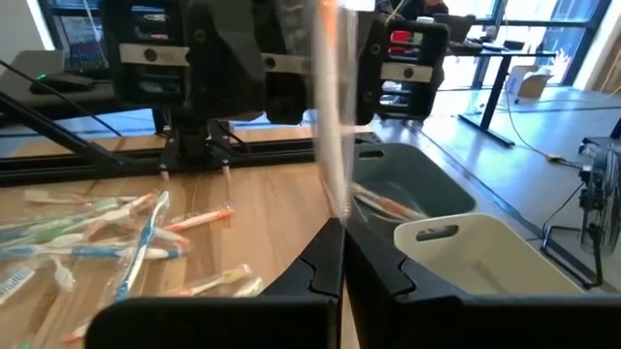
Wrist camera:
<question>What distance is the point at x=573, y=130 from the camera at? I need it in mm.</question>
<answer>3118 millimetres</answer>
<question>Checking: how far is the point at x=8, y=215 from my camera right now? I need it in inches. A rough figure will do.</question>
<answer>18 inches</answer>
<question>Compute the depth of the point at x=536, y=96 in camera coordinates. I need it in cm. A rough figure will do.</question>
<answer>389 centimetres</answer>
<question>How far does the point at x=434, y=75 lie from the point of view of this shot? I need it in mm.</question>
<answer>185 millimetres</answer>
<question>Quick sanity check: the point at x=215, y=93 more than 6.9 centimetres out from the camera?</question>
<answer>yes</answer>
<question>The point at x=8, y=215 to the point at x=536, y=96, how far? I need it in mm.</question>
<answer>4809 millimetres</answer>
